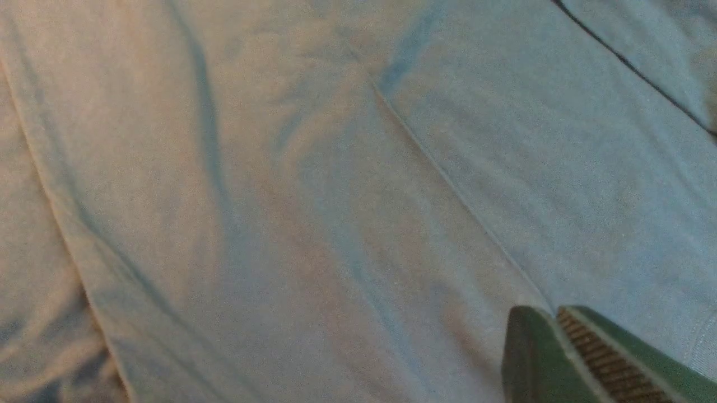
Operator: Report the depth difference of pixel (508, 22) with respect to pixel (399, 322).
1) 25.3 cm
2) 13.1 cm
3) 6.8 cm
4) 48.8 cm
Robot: 3
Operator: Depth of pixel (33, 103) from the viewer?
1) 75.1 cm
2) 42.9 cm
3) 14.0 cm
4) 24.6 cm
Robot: 4
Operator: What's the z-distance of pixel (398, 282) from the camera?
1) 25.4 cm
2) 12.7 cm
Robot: 1
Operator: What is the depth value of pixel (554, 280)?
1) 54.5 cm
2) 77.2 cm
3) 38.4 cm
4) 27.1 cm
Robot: 4
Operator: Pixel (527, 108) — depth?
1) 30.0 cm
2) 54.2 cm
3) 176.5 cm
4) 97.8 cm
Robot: 1
